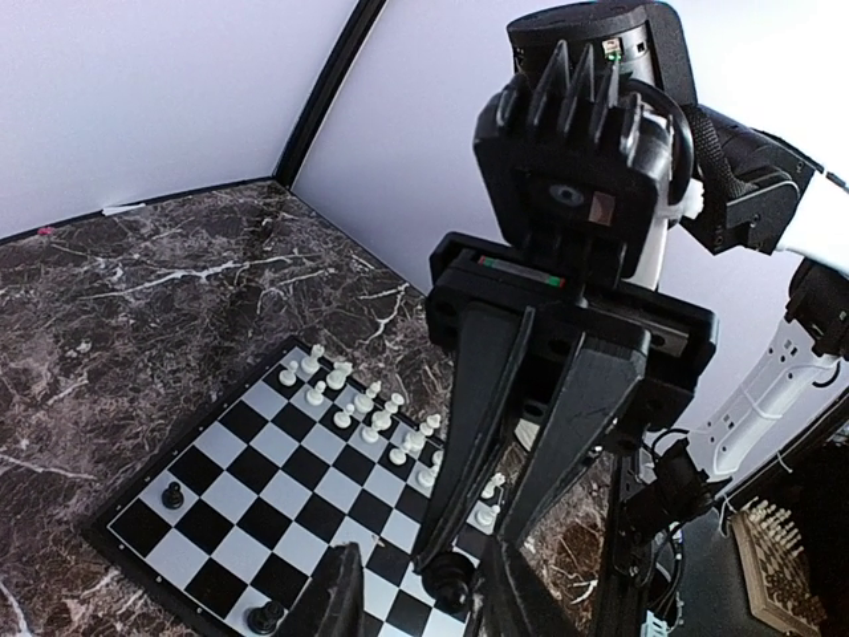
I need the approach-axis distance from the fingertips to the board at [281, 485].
18.1 cm
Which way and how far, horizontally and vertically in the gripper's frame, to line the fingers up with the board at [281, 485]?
10.4 cm to the left, 15.8 cm down
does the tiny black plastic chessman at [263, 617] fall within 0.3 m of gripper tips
yes
